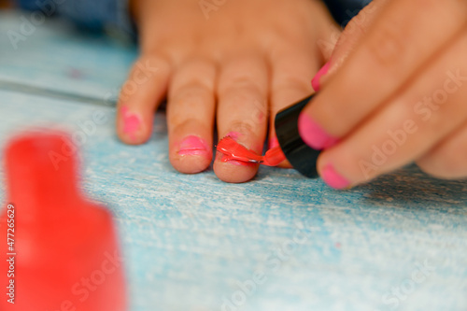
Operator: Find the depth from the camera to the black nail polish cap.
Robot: 136 millimeters
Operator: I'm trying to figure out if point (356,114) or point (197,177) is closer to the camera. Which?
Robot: point (356,114)
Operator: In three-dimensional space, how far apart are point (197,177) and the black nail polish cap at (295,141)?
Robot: 28 millimeters
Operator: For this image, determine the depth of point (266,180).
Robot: 151 millimeters
